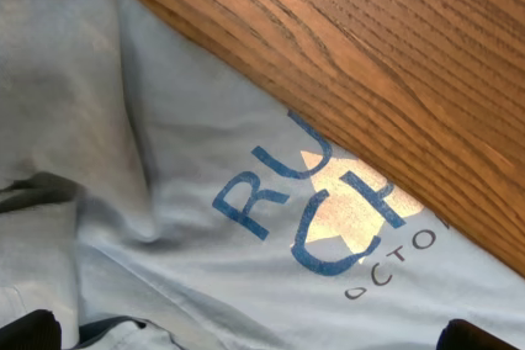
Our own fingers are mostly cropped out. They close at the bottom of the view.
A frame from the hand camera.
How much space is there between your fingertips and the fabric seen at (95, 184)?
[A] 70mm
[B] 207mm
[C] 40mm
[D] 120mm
D
